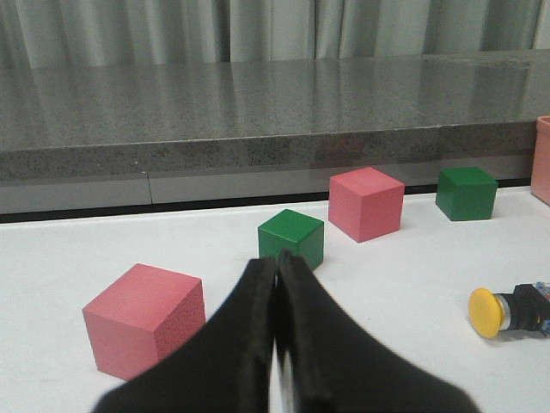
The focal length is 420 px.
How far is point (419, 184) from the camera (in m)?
0.561
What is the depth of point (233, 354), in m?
0.067
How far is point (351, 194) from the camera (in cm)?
45.7
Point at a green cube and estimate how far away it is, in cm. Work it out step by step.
Pixel: (291, 237)
Edge pixels: (258, 229), (323, 244)
Span in pixels = √((323 - 258)² + (244 - 229)²) = 67 px
Physical span ≈ 6.7 cm
Depth = focal length · physical span / span in pixels = 420 · 6.7 / 67 = 42.0 cm
